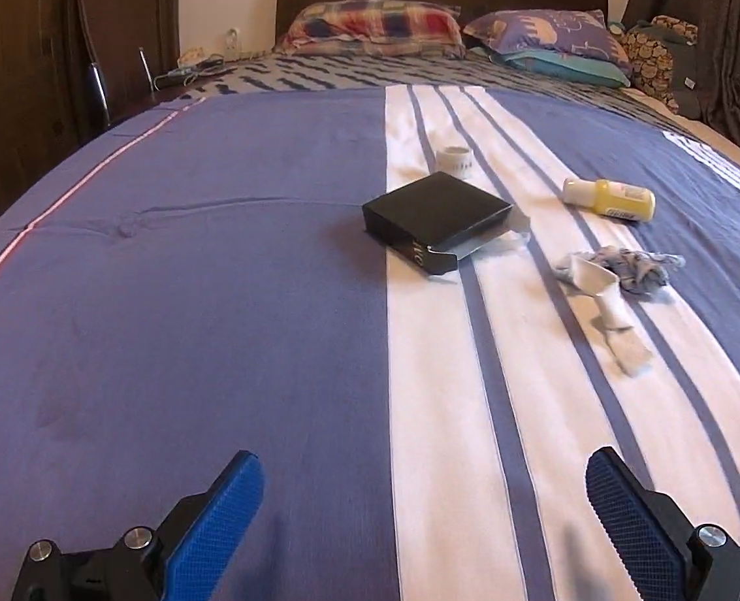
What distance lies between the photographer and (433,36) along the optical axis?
3.897ft

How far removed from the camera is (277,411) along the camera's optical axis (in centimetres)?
16.3

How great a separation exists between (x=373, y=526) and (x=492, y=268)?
16.7 cm

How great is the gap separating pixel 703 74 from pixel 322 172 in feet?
5.177

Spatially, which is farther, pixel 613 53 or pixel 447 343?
pixel 613 53

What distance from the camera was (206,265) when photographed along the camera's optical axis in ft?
0.813

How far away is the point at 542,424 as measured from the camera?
5.94 inches

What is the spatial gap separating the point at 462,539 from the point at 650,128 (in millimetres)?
975

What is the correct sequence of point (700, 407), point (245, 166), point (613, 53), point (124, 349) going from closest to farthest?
point (700, 407), point (124, 349), point (245, 166), point (613, 53)

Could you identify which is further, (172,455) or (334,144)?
(334,144)

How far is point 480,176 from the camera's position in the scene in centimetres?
35.4

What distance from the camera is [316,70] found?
3.386 feet

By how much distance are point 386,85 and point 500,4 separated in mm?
1115

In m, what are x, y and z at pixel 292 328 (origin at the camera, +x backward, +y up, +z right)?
(-0.200, -0.014, -0.039)

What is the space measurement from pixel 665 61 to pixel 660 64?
0.031 m

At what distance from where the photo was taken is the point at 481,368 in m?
0.177

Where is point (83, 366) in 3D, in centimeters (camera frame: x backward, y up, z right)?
(-18.4, -3.1, -16.5)

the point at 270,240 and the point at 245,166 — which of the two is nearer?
the point at 270,240

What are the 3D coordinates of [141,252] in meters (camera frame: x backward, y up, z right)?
(-0.268, 0.040, -0.173)

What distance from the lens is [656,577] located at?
0.052m

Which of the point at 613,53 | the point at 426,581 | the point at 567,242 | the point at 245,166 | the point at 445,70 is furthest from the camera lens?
the point at 613,53

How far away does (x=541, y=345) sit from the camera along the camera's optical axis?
0.186 meters

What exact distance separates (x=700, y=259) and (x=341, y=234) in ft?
0.971
